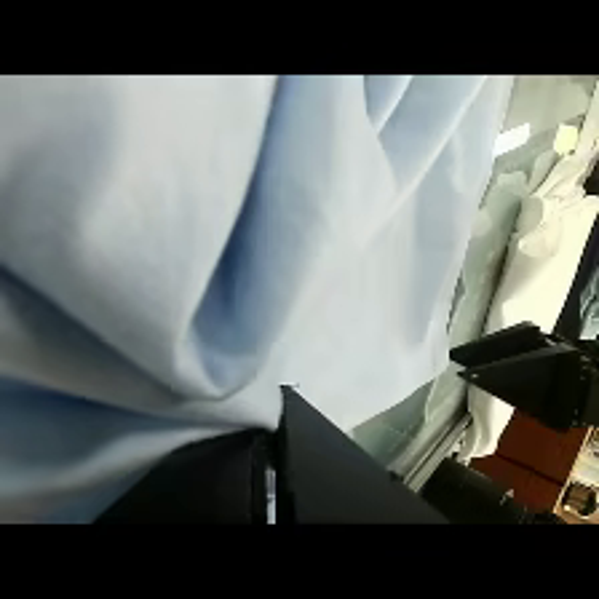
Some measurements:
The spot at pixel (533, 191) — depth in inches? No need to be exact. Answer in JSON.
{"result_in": 24}
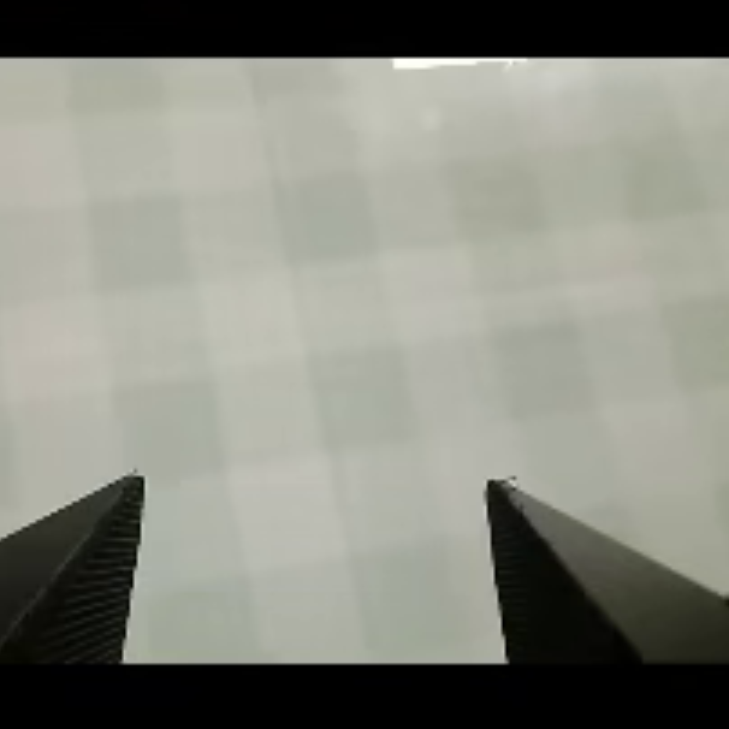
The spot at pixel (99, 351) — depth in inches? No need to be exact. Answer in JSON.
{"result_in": 13}
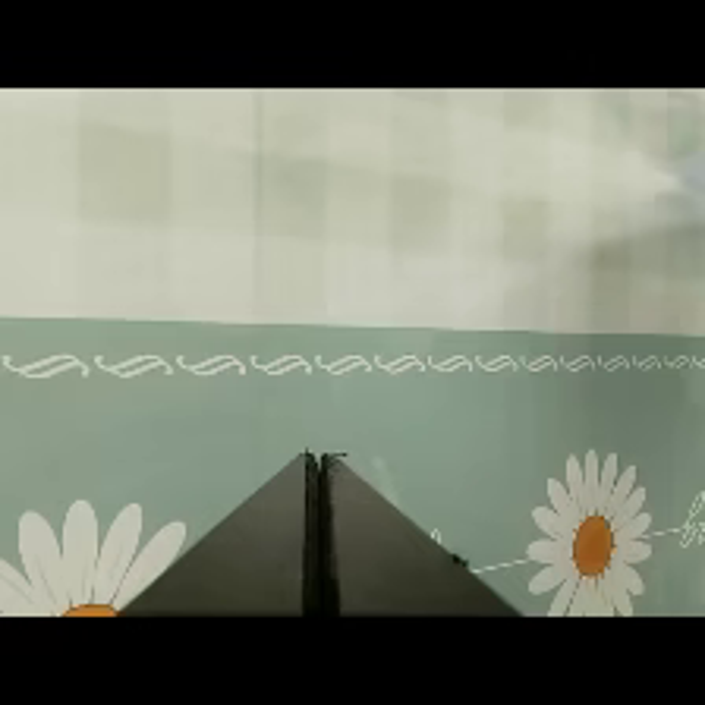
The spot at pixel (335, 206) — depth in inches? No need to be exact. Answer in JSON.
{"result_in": 14}
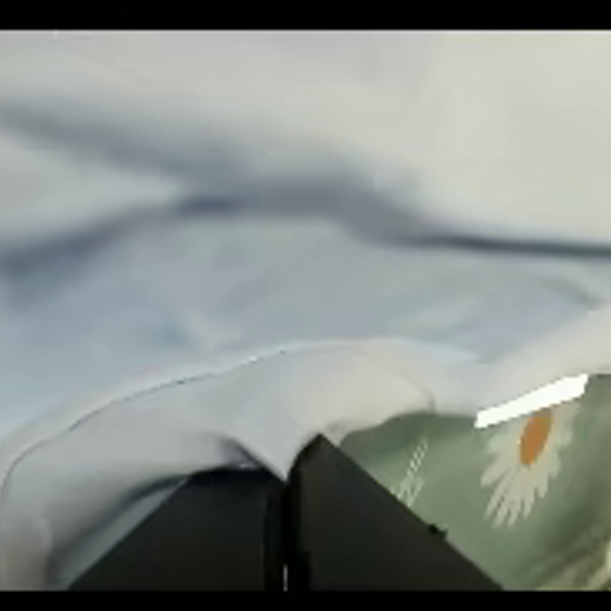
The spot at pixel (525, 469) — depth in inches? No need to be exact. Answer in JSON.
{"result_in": 20}
